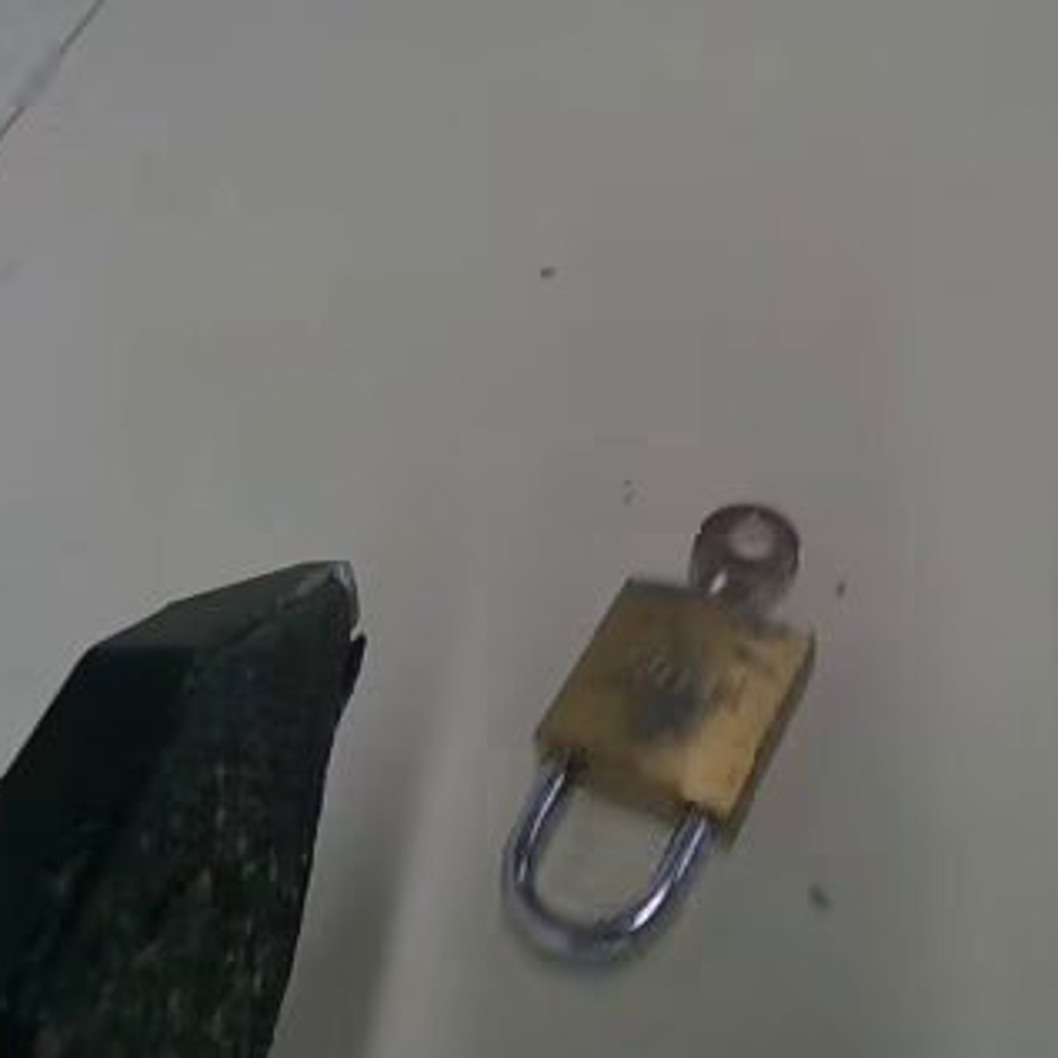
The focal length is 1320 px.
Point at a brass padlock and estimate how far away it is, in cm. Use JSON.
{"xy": [669, 715], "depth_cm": 14.2}
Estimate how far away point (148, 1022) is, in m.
0.07
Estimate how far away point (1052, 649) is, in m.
0.15
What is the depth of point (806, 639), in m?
0.15
